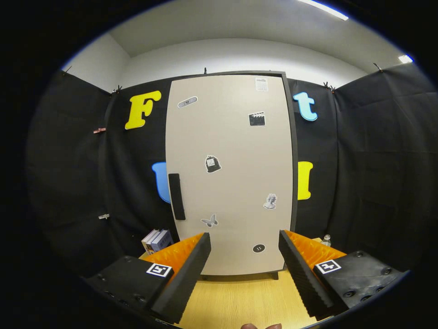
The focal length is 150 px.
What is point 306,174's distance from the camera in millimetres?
917

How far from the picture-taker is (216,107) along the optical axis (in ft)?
1.259

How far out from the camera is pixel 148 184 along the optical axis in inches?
39.48

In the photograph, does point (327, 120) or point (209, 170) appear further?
point (327, 120)

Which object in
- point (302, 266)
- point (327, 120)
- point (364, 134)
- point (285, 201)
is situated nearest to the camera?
point (302, 266)

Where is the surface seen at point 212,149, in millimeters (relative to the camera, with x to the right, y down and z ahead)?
(-18, -43, 386)

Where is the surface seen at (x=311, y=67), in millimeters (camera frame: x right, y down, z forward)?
(794, -1084, 911)

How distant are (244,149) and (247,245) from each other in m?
0.325

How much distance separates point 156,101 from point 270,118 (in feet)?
3.312

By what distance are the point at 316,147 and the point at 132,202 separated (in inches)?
57.58

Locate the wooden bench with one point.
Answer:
(239, 297)

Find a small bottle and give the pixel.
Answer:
(326, 239)

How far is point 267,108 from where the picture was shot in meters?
0.376

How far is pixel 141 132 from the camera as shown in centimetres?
102.1

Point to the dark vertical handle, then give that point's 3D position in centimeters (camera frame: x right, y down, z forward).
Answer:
(177, 196), at (-11.5, 9.7, 38.6)

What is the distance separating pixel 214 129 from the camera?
1.264 ft

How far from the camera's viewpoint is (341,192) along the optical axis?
76.8 centimetres

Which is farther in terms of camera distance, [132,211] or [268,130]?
[132,211]

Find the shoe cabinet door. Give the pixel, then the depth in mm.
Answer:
(230, 174), 382 mm

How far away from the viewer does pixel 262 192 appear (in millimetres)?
376

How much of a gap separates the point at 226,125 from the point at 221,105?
6.8 centimetres
